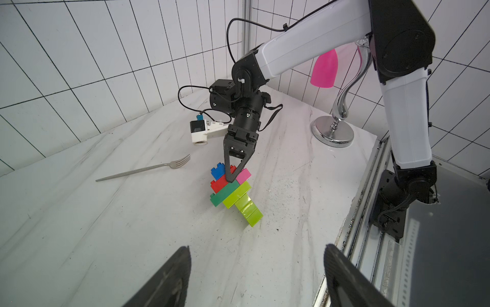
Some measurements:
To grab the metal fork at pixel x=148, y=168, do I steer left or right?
left
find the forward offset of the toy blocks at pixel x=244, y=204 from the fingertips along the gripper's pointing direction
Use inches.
8.6 in
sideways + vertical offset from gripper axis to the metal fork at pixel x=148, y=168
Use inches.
left 10.5 in / down 5.5 in
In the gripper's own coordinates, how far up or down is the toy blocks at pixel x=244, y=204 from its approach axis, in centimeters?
down 16.5 cm
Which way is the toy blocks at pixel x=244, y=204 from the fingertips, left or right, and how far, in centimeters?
left 1.9 cm
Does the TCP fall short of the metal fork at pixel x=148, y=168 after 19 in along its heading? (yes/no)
no
